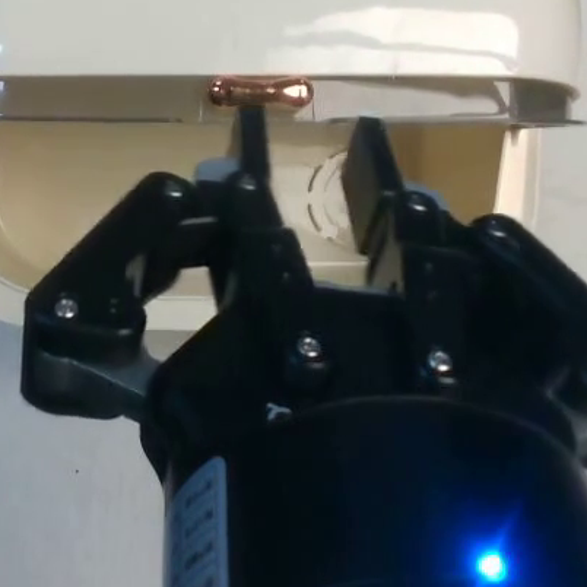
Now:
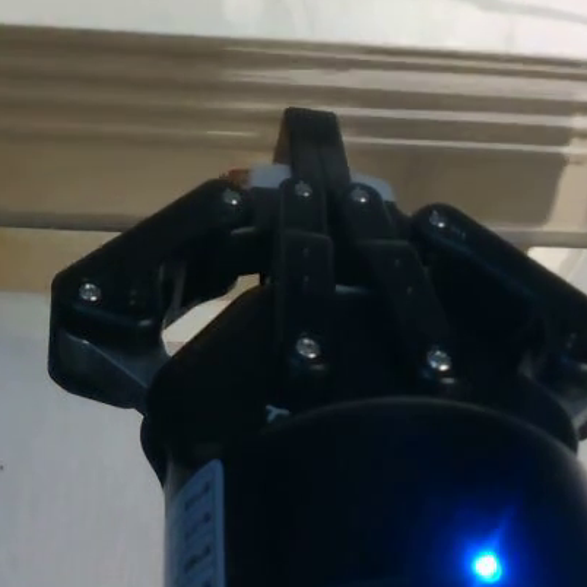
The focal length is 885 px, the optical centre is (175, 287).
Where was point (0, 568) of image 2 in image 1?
[78, 558]
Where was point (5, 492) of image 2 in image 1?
[79, 490]
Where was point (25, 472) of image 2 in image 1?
[96, 472]
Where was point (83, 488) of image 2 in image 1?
[145, 485]
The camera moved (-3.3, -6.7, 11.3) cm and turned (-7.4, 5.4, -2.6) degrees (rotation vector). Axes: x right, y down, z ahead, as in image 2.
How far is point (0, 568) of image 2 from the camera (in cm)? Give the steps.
Same point in image 1: (78, 558)
Lens distortion: small
Corrected for the turn = (78, 558) rotated by (7.4, -5.4, 2.6) degrees = (-13, 434)
Shift in y = 434 - 568 = -134 px
Pixels from centre = 434 - 287 = 147 px
Depth = (focal length * move down - pixels from centre * move ahead) / shift = (885 * (-6.7) - 147 * 11.3) / (-134) = (-5929.5 - 1661.1) / (-134) = -7590.6 / (-134) = 56.6 cm
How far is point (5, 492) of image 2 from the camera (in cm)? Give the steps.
Same point in image 1: (79, 490)
Lens distortion: small
Corrected for the turn = (79, 490) rotated by (7.4, -5.4, 2.6) degrees = (-10, 368)
Shift in y = 368 - 492 = -124 px
Pixels from centre = 368 - 287 = 81 px
Depth = (focal length * move down - pixels from centre * move ahead) / shift = (885 * (-6.7) - 81 * 11.3) / (-124) = (-5929.5 - 915.3) / (-124) = -6844.8 / (-124) = 55.2 cm
